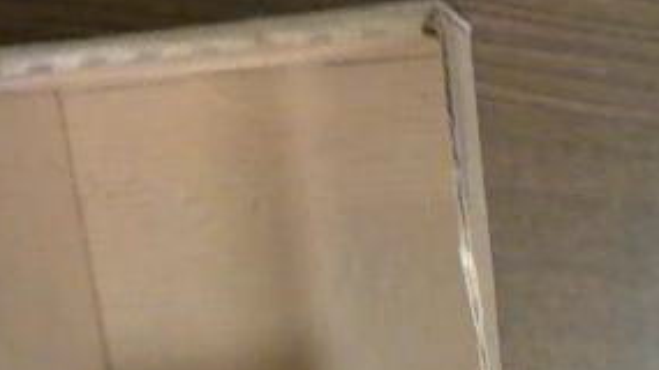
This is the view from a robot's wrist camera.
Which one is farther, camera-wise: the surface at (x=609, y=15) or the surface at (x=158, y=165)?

The surface at (x=158, y=165)

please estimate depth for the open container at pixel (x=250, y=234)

24.5 cm

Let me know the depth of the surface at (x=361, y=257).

23.7 cm

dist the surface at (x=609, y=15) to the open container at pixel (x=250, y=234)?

12.9 cm

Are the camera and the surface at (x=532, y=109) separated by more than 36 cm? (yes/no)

No

